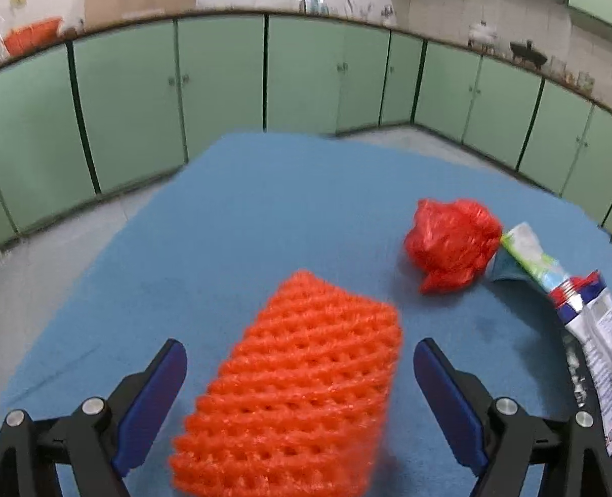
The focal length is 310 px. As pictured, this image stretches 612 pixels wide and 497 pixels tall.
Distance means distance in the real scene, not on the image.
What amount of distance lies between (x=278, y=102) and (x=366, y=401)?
5.315 feet

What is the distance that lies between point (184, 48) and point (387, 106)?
1.483m

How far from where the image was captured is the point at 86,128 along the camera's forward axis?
0.949 meters

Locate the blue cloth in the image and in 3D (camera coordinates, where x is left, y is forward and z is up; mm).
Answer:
(248, 213), at (49, 264, 30)

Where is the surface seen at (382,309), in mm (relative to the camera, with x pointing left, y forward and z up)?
(-36, 140, -28)

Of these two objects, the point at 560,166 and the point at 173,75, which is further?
the point at 560,166

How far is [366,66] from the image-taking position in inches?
66.53

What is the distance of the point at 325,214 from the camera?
26.8 cm

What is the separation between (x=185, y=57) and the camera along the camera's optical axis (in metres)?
1.064

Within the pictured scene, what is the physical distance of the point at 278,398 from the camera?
0.101m

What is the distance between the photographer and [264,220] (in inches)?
10.12

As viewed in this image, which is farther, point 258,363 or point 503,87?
point 503,87

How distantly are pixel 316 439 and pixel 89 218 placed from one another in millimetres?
1394

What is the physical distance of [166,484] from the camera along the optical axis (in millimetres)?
100

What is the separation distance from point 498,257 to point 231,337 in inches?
7.73

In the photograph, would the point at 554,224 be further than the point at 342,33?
No

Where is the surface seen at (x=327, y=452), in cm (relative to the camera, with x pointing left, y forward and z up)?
(-0.7, 8.6, -6.6)

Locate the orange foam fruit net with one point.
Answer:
(293, 406)

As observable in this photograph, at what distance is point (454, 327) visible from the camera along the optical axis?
0.596 ft
